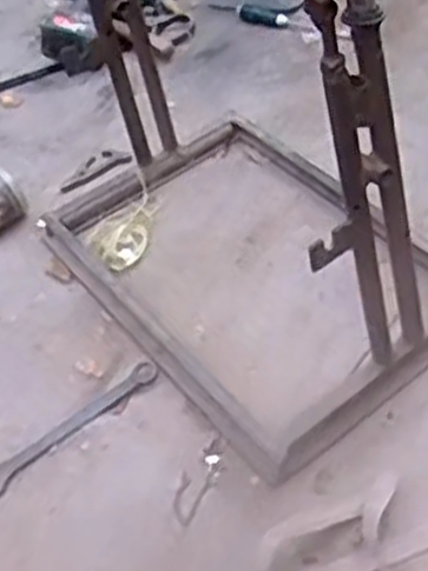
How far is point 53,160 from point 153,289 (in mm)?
335

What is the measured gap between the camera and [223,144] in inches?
53.72

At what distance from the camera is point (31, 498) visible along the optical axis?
3.508ft

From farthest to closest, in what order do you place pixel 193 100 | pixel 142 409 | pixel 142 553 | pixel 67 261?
pixel 193 100 > pixel 67 261 > pixel 142 409 > pixel 142 553

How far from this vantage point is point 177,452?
3.536 ft

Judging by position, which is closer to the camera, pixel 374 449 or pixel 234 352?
pixel 374 449

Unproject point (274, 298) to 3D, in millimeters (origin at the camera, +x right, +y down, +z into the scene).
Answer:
(76, 16, 1178)

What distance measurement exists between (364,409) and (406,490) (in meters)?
0.108

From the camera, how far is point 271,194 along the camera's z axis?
1314 millimetres

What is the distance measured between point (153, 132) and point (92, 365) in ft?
1.156

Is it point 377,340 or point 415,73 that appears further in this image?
point 415,73

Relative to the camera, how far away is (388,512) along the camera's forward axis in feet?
3.160

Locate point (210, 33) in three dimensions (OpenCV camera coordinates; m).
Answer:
(-0.008, -0.430, 1.555)

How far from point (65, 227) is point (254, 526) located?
1.695 ft

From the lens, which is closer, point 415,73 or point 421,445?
point 421,445

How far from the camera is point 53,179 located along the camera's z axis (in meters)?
1.400

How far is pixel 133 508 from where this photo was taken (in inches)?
40.80

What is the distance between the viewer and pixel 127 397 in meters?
1.141

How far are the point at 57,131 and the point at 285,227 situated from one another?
44.2 cm

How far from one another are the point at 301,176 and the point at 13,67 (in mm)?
608

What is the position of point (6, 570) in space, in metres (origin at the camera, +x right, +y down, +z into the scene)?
(-0.206, 0.284, 1.015)

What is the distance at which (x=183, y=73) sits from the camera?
150.2cm

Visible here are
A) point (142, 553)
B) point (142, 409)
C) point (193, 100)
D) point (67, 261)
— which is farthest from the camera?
point (193, 100)
